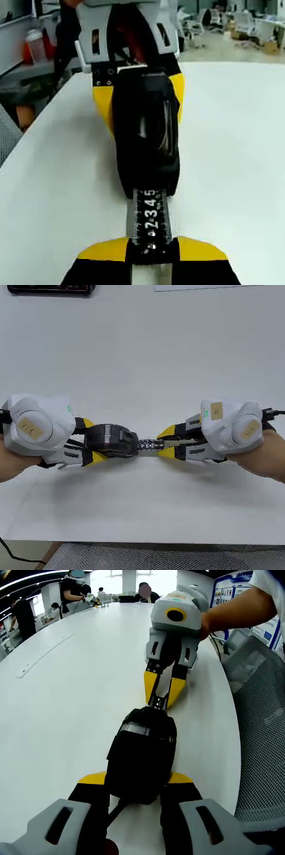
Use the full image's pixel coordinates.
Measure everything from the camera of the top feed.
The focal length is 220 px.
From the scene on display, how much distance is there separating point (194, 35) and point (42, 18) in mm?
4483

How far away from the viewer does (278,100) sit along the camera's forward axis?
297 mm

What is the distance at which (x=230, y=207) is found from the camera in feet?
0.504

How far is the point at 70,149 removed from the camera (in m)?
0.237

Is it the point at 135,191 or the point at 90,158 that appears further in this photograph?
the point at 90,158

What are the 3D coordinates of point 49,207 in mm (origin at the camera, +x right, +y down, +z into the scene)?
(-78, 55, 168)

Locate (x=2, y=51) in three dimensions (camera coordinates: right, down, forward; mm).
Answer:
(-742, -459, 914)

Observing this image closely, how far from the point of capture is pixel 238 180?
17.5 centimetres

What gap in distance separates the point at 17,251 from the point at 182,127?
21.2 centimetres

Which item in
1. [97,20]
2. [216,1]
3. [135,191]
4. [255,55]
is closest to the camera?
[135,191]

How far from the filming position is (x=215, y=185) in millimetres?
174

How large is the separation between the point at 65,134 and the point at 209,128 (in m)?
0.175

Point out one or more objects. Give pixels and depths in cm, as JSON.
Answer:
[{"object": "case", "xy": [148, 129], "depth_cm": 14.7}]

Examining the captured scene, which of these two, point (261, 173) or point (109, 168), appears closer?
point (261, 173)

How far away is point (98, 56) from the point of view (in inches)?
7.25

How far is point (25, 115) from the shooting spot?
112.5 cm

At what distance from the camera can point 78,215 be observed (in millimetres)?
161

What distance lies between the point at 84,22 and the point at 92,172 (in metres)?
0.140
